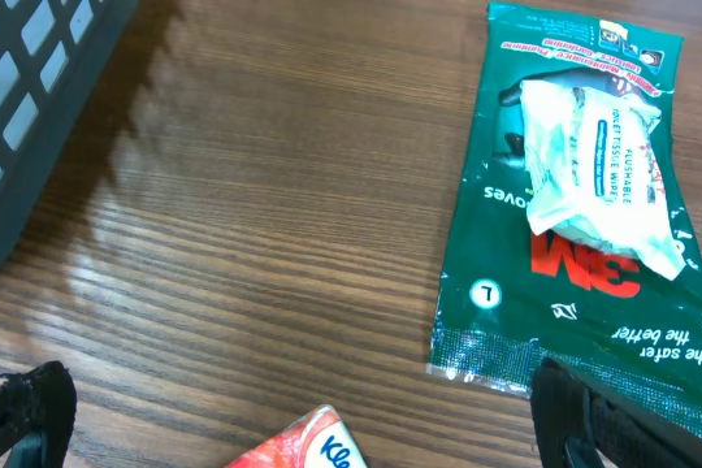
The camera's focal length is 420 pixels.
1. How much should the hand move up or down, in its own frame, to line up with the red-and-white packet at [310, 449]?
0.083 m down
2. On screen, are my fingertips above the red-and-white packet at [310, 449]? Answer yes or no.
yes
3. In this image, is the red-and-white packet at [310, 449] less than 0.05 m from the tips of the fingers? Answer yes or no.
no
